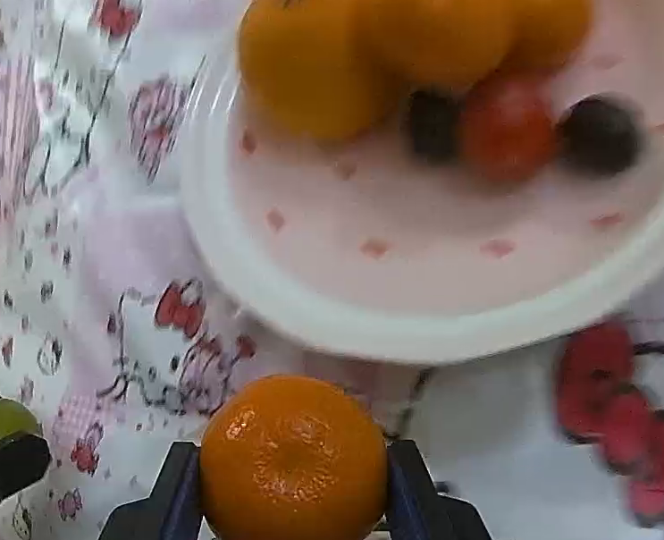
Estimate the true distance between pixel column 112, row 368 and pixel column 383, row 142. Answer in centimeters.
14.3 cm
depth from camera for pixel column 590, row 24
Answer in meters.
0.151 m
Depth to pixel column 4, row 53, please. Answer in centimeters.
35.9 cm
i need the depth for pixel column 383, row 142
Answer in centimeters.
19.0 cm
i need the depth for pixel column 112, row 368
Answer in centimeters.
21.7 cm
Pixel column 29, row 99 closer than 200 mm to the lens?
no
